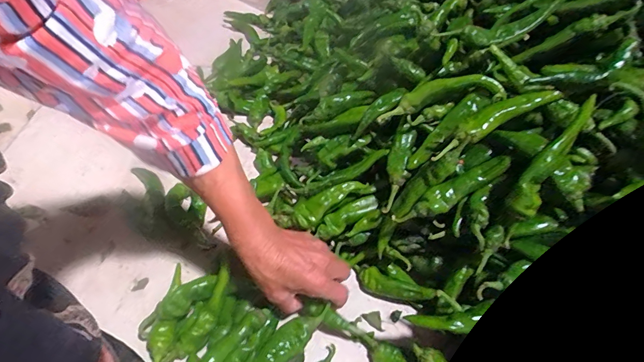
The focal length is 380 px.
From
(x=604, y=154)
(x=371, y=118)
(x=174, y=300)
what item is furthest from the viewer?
(x=371, y=118)

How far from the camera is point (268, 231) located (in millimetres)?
401

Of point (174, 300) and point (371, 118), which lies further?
point (371, 118)

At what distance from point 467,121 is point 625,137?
5.88 inches

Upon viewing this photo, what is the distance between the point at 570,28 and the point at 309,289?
40.6cm

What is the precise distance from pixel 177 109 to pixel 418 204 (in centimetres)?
25.4

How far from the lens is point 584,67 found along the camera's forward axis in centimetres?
39.7

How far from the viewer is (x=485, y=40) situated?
1.370ft

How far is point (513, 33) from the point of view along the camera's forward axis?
1.377ft

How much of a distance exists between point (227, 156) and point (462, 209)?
255 millimetres

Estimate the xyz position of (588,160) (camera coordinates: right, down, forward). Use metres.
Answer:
(0.284, -0.022, 0.401)

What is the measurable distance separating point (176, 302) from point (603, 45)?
0.566 meters

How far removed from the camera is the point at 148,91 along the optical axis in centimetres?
29.4

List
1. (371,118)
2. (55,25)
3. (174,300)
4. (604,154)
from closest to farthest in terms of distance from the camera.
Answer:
(55,25) < (604,154) < (174,300) < (371,118)

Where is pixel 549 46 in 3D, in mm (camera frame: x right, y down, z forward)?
(264, -157, 439)

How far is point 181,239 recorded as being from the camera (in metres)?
0.538

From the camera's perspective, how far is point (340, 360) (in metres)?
0.441

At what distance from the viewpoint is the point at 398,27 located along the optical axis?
530mm

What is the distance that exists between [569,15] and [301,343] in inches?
18.41

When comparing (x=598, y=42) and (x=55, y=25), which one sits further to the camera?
(x=598, y=42)

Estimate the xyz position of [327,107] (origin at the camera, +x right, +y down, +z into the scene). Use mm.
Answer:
(8, -101, 517)

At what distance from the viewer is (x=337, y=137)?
0.526m
